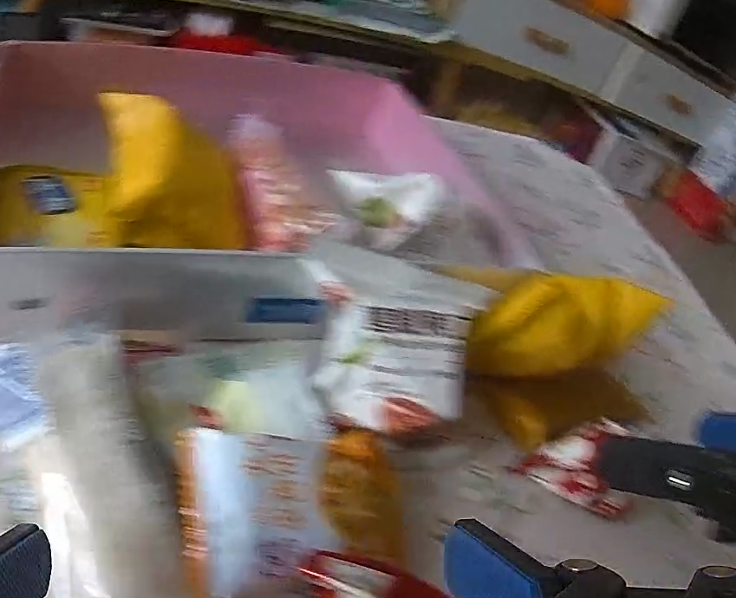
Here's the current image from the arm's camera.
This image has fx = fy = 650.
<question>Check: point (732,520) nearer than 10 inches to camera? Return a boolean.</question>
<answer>True</answer>
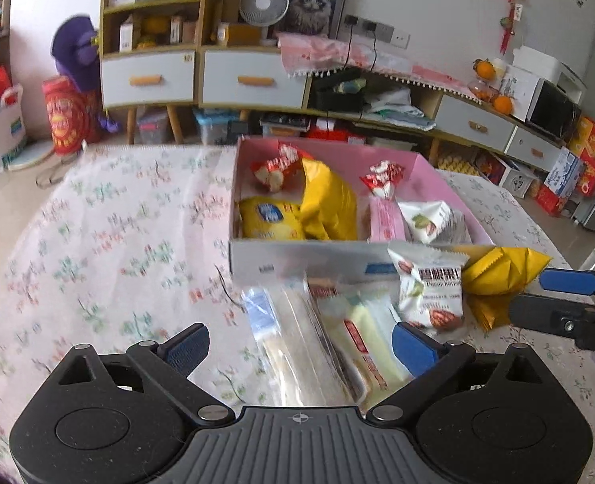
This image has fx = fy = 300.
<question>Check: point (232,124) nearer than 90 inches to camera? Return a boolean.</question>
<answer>True</answer>
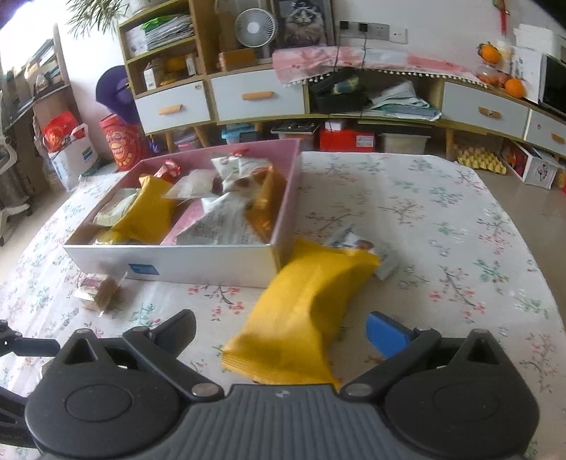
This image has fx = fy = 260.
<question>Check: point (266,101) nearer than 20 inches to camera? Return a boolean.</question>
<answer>False</answer>
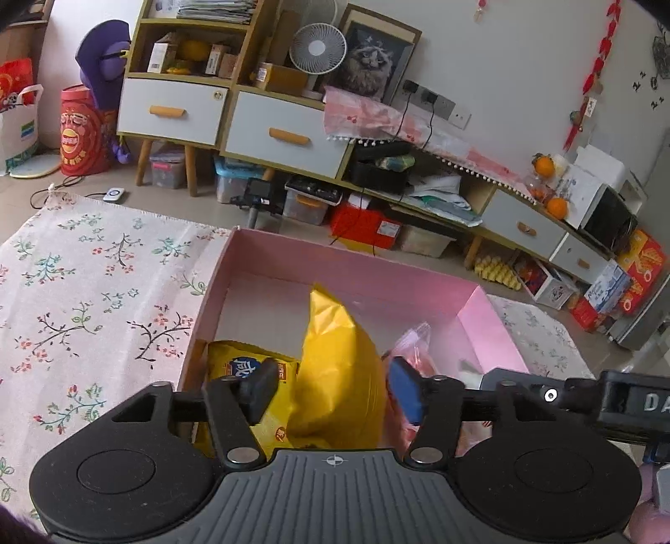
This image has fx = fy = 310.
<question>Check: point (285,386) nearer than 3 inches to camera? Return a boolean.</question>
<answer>False</answer>
